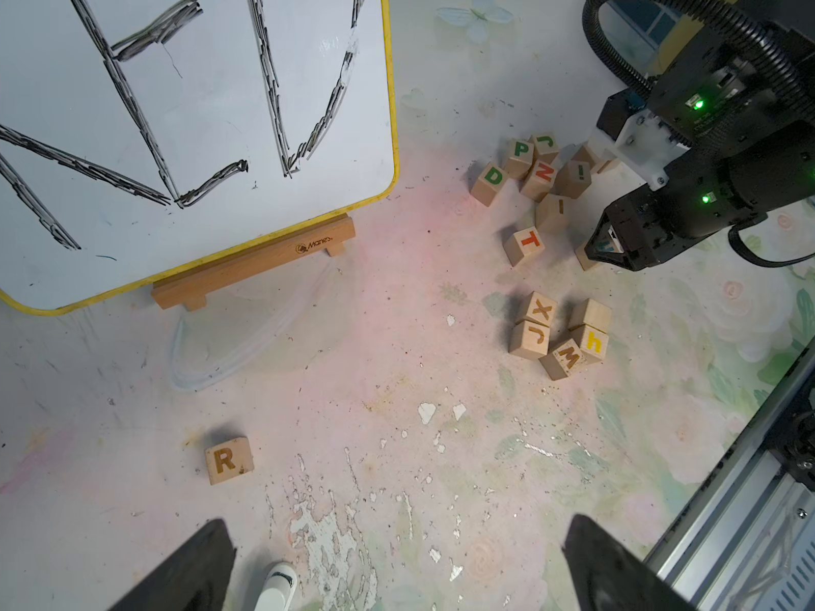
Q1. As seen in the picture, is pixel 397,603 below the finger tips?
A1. yes

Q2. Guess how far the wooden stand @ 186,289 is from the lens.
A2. roughly 30.8 cm

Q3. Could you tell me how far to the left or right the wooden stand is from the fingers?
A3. 19.0 cm left

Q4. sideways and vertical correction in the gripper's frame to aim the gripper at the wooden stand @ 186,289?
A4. 19.0 cm left and 2.3 cm down

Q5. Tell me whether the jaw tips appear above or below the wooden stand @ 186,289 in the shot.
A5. below

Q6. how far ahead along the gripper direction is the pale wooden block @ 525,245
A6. roughly 32.0 cm

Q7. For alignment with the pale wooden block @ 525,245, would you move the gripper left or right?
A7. right

